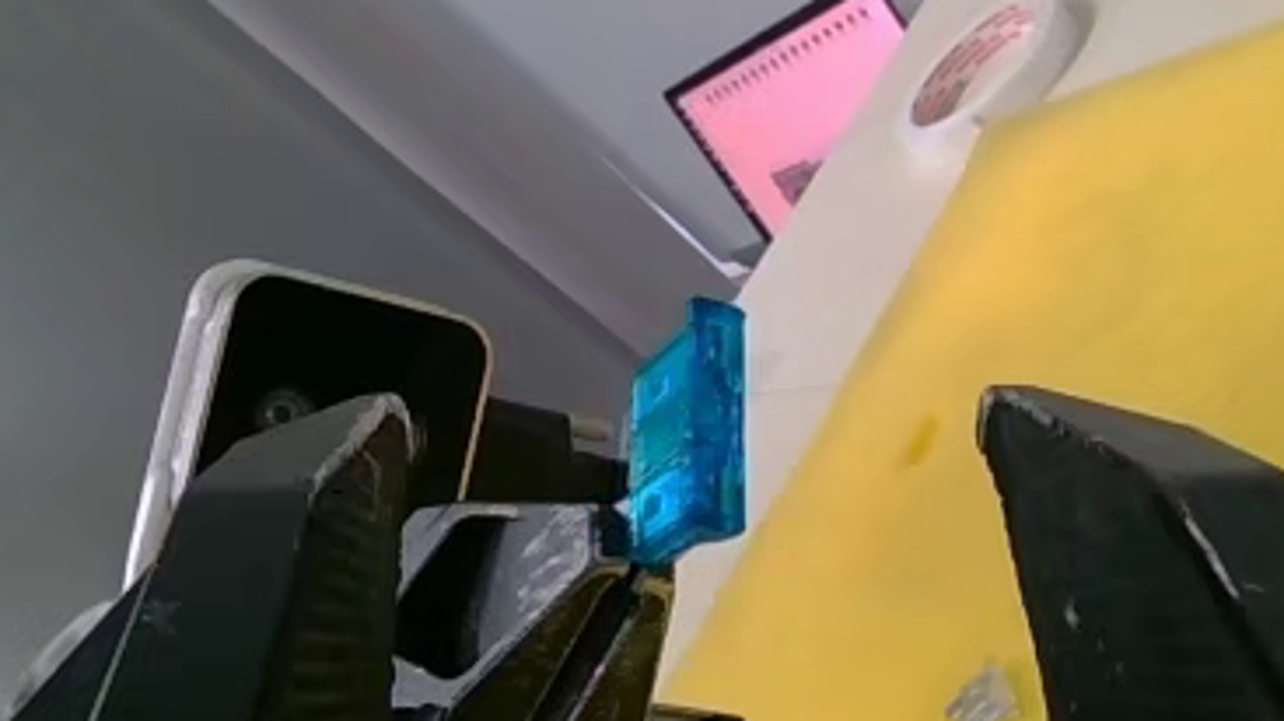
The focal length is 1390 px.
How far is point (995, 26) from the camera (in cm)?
71.4
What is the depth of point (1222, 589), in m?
0.068
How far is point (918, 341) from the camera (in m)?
0.545
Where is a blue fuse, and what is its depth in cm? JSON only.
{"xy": [694, 379], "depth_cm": 10.4}
